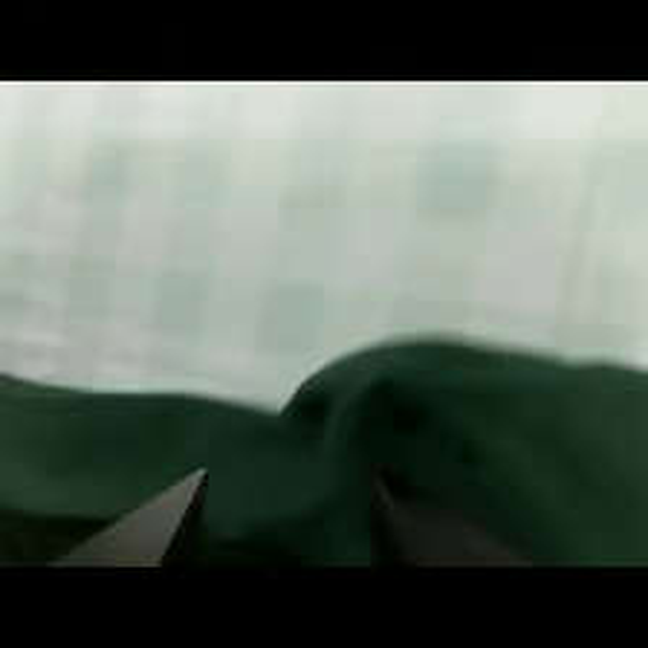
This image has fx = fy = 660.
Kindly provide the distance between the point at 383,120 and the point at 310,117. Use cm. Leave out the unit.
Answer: 4.5
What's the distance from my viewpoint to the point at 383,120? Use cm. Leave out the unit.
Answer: 35.6
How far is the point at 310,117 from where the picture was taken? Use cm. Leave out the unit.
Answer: 37.8
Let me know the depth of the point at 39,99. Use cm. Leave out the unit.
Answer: 48.7
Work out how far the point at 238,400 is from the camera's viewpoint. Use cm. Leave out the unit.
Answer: 39.9
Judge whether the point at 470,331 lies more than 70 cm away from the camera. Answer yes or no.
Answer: No.
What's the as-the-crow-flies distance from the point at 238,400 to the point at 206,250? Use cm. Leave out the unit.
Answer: 9.6
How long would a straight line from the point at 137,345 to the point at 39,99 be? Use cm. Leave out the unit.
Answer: 20.4
